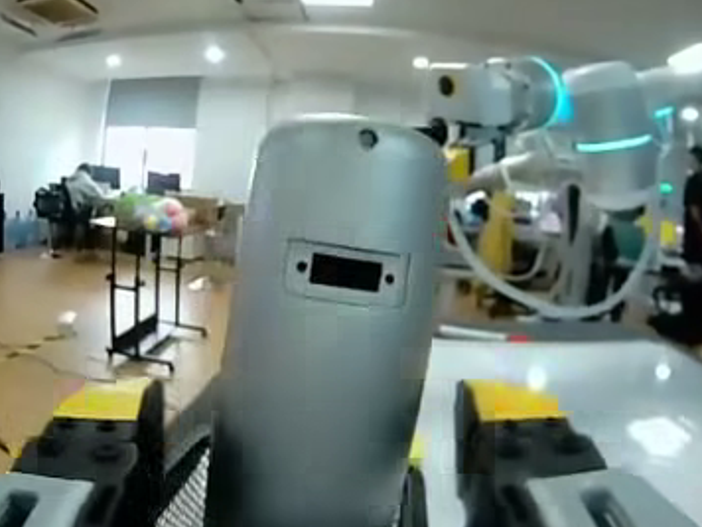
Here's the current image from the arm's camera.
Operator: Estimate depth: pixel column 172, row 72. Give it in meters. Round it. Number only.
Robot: 4.52
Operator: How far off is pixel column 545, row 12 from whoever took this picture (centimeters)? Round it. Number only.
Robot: 274
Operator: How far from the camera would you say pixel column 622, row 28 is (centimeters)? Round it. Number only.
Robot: 266
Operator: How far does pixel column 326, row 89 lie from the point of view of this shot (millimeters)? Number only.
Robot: 4653
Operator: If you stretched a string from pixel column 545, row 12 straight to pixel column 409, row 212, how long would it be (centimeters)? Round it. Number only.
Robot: 372
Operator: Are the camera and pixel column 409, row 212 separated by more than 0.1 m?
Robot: No.
